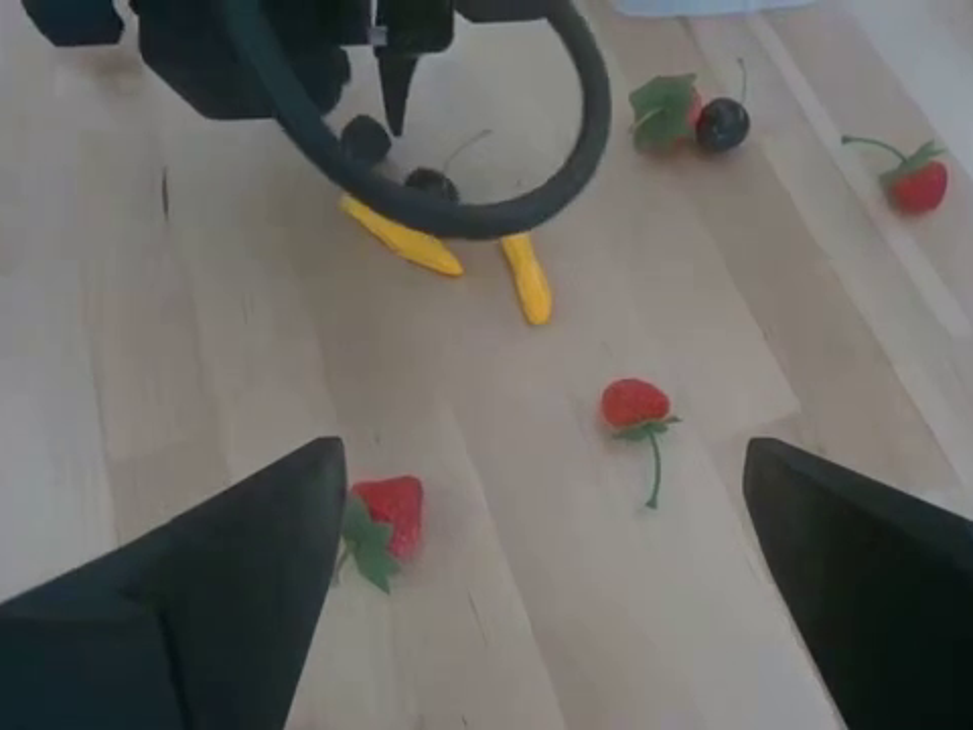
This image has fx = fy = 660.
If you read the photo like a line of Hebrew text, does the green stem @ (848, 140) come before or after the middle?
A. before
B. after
A
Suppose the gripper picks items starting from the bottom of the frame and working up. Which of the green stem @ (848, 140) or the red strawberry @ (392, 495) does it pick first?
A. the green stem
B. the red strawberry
B
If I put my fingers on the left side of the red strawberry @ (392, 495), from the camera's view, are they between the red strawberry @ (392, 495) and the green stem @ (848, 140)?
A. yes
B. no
B
